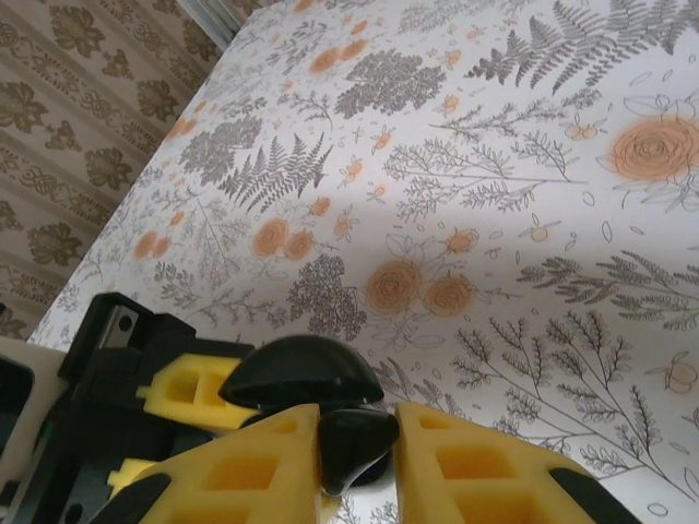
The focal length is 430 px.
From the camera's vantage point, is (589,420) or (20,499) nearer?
(20,499)

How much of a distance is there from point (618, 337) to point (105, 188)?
72.1cm

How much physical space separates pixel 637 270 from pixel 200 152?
508 mm

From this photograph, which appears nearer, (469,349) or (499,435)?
(499,435)

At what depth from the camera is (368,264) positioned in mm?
312

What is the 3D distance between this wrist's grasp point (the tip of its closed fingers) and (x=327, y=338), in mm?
31

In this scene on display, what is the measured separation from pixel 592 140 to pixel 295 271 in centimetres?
23.0

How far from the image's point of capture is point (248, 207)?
432 mm

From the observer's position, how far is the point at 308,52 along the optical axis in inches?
20.66

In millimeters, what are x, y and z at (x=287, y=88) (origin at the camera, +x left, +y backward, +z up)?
(78, -511, 208)

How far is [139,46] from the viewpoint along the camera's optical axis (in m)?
0.677

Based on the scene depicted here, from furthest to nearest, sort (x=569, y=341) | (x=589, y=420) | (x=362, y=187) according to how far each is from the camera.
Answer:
1. (x=362, y=187)
2. (x=569, y=341)
3. (x=589, y=420)

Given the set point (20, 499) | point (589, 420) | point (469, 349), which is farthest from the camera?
point (469, 349)

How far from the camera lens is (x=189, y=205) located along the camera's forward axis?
1.649 ft

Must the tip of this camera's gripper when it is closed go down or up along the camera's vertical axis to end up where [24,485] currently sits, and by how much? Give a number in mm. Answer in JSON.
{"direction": "down", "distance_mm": 34}

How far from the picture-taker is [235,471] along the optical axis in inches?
2.83

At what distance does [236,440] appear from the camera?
74 millimetres

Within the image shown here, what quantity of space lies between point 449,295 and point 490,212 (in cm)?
6.2

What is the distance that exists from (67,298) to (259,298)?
36.6 centimetres

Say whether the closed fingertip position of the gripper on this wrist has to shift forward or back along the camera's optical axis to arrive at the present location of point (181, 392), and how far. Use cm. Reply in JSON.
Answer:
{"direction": "forward", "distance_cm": 4.6}

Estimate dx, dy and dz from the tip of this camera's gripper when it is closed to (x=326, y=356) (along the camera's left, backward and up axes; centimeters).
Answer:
(0.8, -1.9, 1.1)

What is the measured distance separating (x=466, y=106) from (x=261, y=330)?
0.787 feet

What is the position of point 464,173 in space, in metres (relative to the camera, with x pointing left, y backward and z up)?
(-0.080, -0.304, 0.063)

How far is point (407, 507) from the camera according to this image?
0.071m

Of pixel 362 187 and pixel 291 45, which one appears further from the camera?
pixel 291 45

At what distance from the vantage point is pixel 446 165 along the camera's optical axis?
0.317 metres

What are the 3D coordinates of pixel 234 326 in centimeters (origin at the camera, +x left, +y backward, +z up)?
(9.9, -35.8, -5.5)
